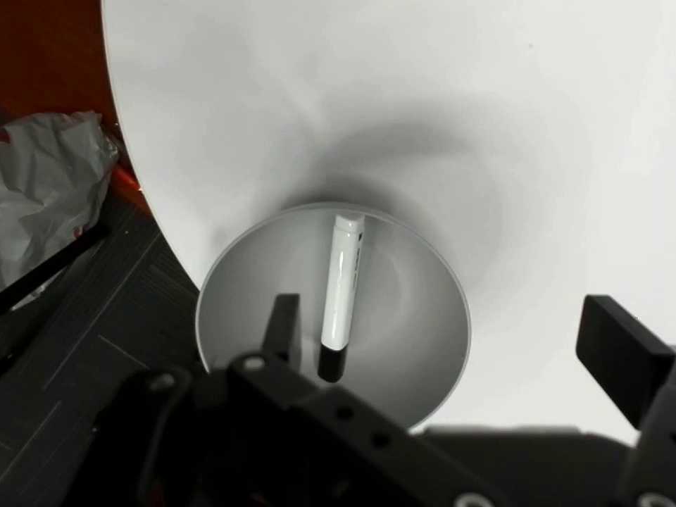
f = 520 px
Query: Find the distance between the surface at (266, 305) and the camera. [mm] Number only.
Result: 373
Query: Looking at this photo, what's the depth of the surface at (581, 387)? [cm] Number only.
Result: 40.8
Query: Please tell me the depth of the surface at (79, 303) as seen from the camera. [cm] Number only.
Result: 130.6
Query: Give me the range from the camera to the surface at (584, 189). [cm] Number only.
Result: 34.4
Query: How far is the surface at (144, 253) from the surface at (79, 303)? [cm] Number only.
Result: 23.6
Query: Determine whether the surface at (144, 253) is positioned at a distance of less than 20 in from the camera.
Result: no
